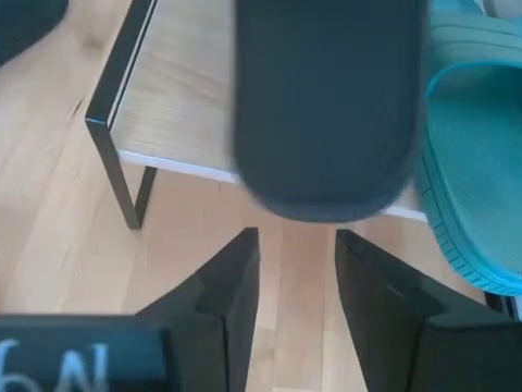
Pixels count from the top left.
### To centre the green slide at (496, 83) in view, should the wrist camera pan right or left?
Right.

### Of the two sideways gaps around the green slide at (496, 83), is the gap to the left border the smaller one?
No.

